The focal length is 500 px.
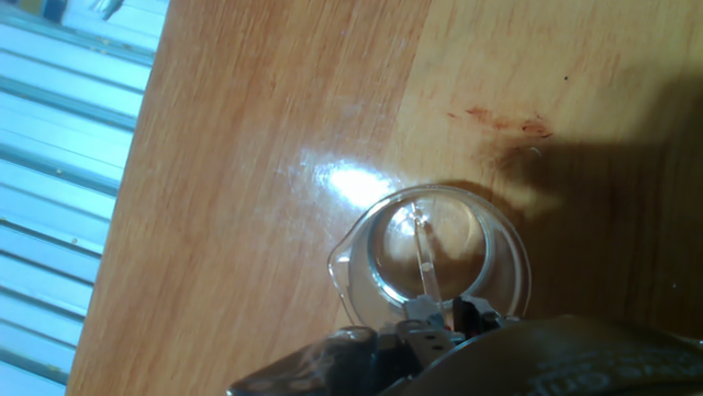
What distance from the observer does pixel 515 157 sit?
0.303m

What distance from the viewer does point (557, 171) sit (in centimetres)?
30.0

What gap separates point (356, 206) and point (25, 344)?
0.839 ft

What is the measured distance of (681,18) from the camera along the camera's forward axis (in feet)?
0.946

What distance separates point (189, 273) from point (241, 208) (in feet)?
0.184

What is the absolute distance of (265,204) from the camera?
32.3 centimetres

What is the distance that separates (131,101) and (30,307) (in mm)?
162

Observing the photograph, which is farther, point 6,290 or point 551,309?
point 6,290

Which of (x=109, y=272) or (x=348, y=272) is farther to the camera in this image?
(x=109, y=272)

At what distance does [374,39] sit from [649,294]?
0.226m

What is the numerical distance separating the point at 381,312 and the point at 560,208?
0.126 metres

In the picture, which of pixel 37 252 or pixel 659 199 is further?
pixel 37 252

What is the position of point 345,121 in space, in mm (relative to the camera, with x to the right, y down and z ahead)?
(-8, -51, 315)

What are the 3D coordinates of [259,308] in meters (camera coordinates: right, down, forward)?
(-0.065, 0.070, 0.326)

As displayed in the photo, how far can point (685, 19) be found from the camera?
0.945 feet

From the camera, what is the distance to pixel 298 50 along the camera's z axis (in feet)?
1.040

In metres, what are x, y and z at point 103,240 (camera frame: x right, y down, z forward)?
(-0.174, 0.027, 0.340)

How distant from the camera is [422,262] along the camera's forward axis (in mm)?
310

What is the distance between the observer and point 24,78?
0.343 m

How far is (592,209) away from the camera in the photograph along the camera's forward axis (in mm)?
298

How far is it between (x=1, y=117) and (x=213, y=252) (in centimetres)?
17.9
